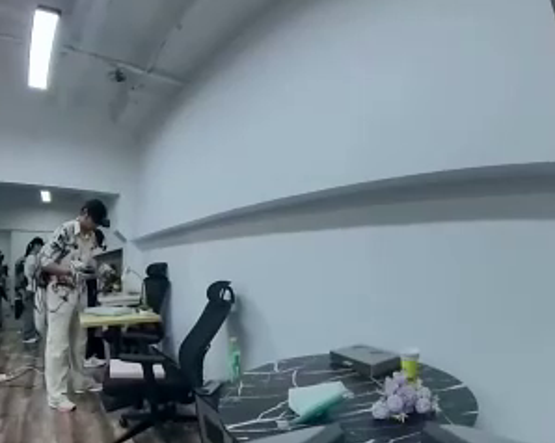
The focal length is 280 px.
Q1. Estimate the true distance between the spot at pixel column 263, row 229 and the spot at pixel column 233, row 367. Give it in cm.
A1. Roughly 85.2 cm.

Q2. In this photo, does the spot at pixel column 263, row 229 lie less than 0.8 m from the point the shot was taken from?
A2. No

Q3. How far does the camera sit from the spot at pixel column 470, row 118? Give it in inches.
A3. Maybe 32.6 in.

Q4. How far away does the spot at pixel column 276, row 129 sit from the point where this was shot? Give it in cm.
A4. Roughly 165.6 cm.

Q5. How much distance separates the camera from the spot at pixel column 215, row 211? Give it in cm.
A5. That's 205.9 cm.

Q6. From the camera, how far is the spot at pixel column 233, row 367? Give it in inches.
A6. I'd estimate 54.0 in.

